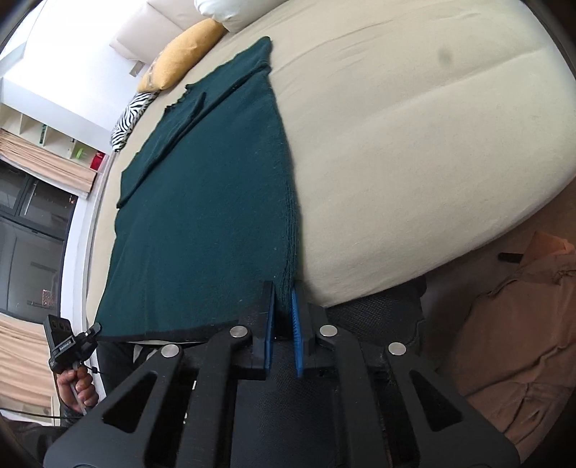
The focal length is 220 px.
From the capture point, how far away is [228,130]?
26.4cm

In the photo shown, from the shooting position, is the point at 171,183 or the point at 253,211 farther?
the point at 171,183

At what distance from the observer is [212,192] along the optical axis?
0.784 feet

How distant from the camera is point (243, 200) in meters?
0.20

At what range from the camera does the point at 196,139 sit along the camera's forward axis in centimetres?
31.4

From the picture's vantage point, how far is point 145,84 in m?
0.63

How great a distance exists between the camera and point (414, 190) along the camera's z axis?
0.412 ft

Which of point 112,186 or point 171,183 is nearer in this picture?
point 171,183

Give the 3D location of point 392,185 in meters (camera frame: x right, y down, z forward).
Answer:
(0.073, -0.032, 0.135)

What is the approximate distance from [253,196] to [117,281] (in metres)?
0.35

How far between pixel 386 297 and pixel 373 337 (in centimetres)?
2.6

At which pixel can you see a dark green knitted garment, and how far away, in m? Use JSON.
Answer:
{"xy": [209, 202], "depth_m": 0.236}

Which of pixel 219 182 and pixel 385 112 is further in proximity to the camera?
pixel 219 182

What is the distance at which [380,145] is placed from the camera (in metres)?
0.15

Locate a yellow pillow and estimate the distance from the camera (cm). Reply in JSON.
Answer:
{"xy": [184, 54], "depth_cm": 55.2}

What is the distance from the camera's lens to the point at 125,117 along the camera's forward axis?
0.76 m

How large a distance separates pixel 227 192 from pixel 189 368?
18.4cm

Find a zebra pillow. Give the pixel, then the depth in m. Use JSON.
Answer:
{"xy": [130, 119], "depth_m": 0.756}

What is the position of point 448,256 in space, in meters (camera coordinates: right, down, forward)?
(0.098, 0.014, 0.106)

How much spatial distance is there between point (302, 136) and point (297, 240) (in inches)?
3.89
